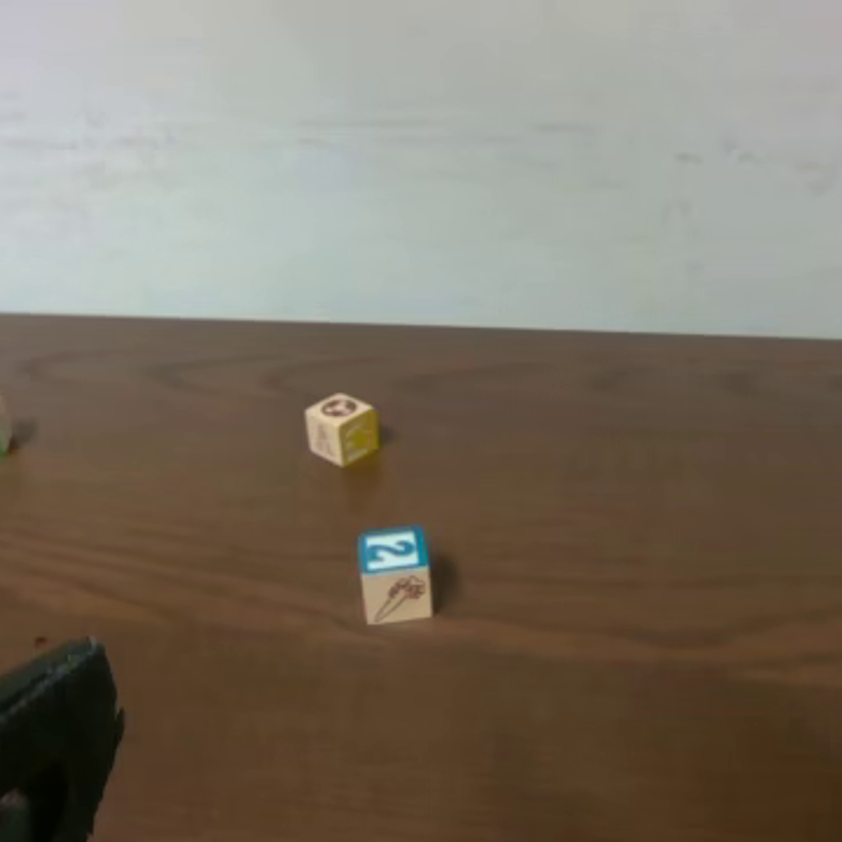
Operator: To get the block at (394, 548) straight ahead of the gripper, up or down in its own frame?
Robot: Down
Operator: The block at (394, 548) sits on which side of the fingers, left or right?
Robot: Left
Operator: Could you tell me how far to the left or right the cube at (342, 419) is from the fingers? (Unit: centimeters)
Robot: Left: 7.8 cm
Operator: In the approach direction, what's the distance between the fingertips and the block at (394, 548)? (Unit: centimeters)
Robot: 21.2 cm
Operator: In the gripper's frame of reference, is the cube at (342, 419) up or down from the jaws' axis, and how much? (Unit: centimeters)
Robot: Down: 11.3 cm
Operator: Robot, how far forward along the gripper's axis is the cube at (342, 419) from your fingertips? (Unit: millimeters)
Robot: 329 mm
